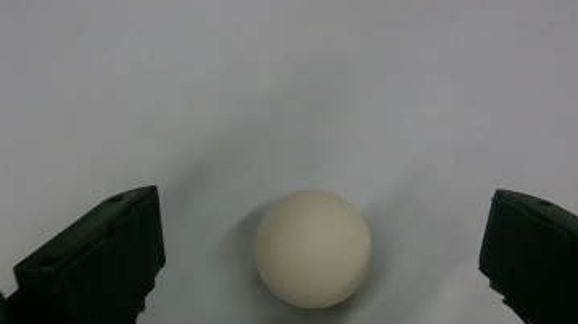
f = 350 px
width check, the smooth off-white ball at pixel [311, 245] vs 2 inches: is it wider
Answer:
no
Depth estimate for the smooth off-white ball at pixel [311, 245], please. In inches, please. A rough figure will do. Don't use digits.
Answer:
four inches
